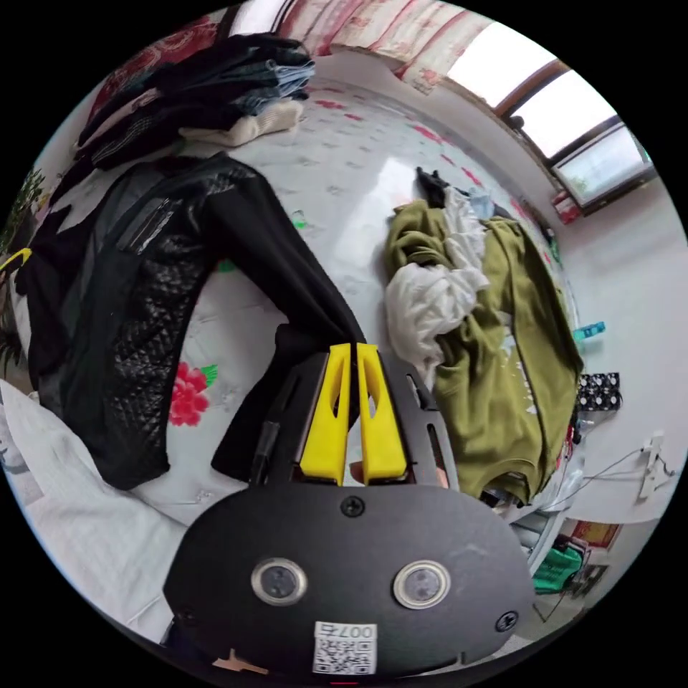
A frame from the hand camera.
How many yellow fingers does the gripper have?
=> The gripper has two yellow fingers.
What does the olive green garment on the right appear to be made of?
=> The olive green garment appears to be made of fabric.
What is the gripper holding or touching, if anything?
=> The sleeve of a black garment
If I'm looking through this camera, how far away is the red flower near (x=188, y=401)?
=> 9.8 inches.
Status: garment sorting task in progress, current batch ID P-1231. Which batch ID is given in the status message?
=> P-1231
Is the white cloth near (x=430, y=294) less than 20 inches away from where the picture was taken? Write 1 for yes and 0 for no.
=> 1
distance camera pixel (x=293, y=208)
=> 14.3 inches.
